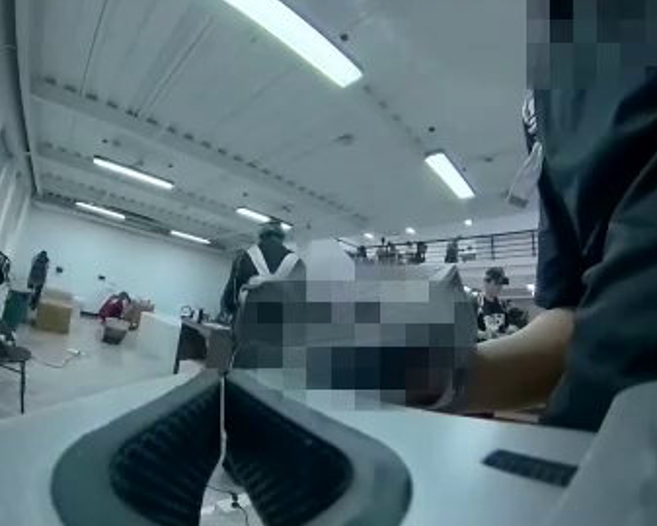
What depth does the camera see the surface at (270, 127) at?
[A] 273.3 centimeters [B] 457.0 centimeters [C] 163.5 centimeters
A

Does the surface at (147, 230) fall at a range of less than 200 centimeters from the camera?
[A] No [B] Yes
A

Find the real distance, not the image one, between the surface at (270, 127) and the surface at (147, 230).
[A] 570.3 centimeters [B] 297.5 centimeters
B

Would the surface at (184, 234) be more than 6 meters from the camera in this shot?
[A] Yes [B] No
B

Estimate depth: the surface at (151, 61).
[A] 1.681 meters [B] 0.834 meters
A

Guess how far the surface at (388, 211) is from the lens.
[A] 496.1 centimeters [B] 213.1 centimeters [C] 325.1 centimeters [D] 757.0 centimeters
A

